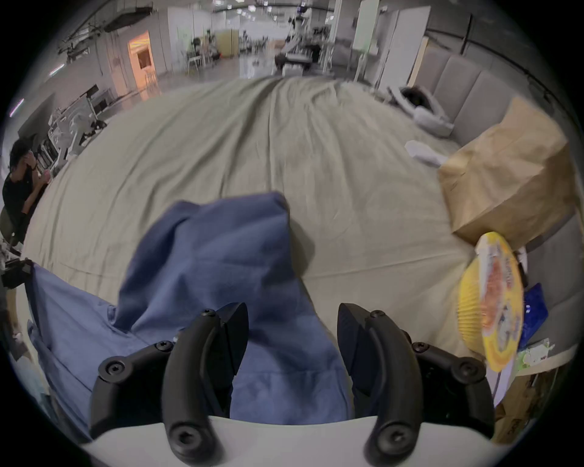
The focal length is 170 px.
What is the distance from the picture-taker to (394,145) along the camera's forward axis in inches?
10.68

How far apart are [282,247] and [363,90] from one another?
70.3 cm

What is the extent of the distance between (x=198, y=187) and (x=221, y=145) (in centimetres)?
8.6

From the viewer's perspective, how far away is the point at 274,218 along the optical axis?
0.155 m

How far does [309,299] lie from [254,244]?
0.221ft

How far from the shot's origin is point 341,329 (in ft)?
0.343

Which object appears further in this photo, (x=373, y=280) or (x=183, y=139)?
(x=183, y=139)

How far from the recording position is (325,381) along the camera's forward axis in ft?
0.385

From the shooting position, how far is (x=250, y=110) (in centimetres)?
29.0

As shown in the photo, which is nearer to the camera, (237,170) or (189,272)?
(189,272)

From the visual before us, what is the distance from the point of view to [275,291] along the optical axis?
14.8 centimetres

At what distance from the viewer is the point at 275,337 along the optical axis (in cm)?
13.6

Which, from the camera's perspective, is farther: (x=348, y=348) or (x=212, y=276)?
(x=212, y=276)

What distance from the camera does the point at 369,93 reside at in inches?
17.74

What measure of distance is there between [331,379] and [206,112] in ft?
1.598

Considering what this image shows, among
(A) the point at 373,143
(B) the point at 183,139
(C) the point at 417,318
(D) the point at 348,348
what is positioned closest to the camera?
(D) the point at 348,348

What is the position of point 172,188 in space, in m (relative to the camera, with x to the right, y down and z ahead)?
(-0.152, -0.058, 0.183)

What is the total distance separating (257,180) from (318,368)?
20.8 centimetres

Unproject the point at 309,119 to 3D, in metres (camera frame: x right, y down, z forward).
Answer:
(0.032, -0.216, 0.281)

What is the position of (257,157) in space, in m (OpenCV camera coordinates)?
(-0.046, -0.102, 0.215)

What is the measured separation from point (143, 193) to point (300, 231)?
21.9 centimetres

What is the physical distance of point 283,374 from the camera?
4.76 inches

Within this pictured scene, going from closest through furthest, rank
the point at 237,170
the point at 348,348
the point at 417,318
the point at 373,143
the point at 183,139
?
the point at 348,348, the point at 417,318, the point at 237,170, the point at 183,139, the point at 373,143
